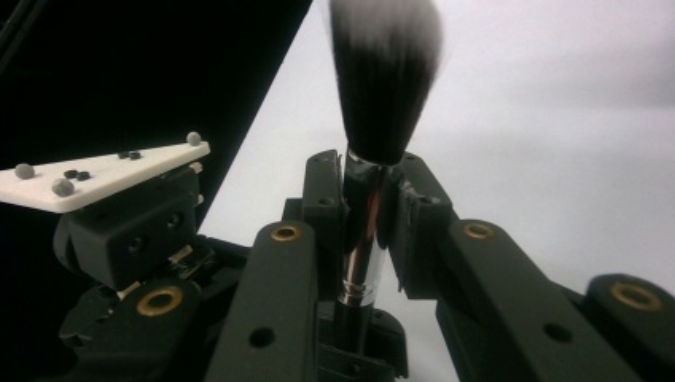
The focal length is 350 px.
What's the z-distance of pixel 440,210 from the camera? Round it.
8 cm
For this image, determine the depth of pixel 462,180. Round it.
22 cm
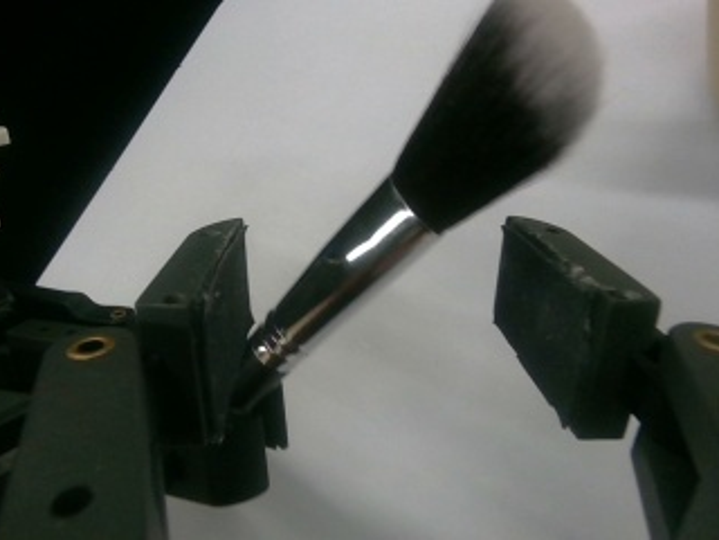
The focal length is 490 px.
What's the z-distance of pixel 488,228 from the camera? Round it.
22 cm
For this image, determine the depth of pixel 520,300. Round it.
10 cm
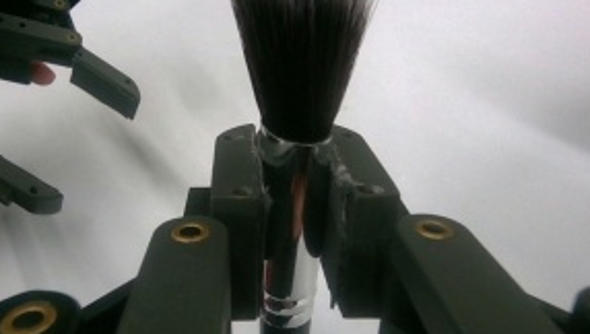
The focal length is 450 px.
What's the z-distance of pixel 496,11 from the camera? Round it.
25 cm
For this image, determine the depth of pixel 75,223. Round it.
29 cm
